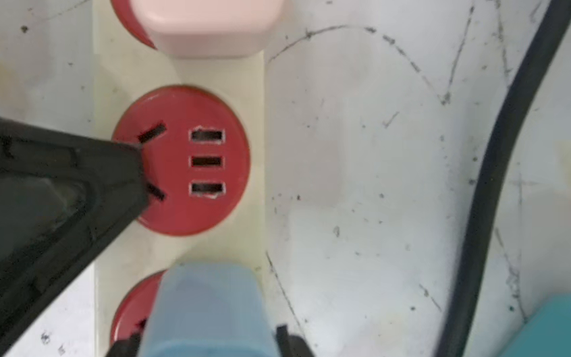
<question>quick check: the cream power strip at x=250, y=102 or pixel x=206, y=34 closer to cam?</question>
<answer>Of the cream power strip at x=250, y=102 and pixel x=206, y=34, the lower depth value goes to pixel x=206, y=34.</answer>
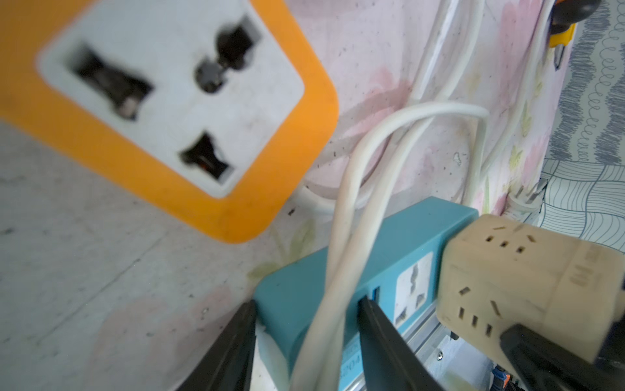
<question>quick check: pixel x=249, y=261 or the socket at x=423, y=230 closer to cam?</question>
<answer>Of pixel x=249, y=261 and the socket at x=423, y=230, the lower depth value goes to pixel x=249, y=261.</answer>
